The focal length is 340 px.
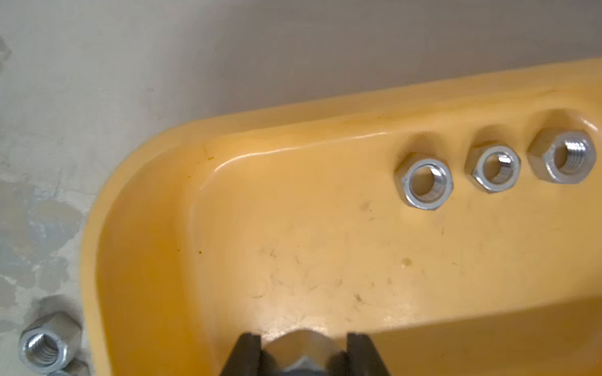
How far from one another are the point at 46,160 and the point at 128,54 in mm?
65

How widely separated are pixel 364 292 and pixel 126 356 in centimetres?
11.1

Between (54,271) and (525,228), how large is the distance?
247 mm

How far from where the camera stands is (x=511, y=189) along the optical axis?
0.574ft

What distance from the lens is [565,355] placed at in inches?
7.55

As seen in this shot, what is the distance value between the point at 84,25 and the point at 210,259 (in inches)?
4.86

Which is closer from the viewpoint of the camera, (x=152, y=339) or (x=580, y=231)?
(x=152, y=339)

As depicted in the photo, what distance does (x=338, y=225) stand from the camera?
17.8 cm

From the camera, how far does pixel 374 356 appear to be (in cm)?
8.6

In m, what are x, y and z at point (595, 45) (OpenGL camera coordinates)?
(0.146, 0.066, -0.165)

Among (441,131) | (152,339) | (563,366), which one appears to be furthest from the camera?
(563,366)

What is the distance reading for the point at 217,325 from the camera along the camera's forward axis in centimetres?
18.8

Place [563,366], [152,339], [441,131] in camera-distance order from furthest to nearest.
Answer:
[563,366]
[441,131]
[152,339]

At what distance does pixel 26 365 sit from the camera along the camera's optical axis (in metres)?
0.183

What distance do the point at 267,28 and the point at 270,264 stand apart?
0.111m

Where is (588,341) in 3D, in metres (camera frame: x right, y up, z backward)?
(0.156, -0.076, -0.190)

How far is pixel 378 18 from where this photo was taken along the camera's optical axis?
0.162m

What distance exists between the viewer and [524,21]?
0.162 m

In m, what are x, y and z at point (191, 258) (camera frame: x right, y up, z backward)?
(-0.056, -0.033, -0.180)

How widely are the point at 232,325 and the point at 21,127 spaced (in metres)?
0.141

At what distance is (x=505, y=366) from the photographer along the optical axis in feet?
0.634

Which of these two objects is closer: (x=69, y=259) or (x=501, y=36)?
(x=501, y=36)

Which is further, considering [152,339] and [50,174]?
[50,174]
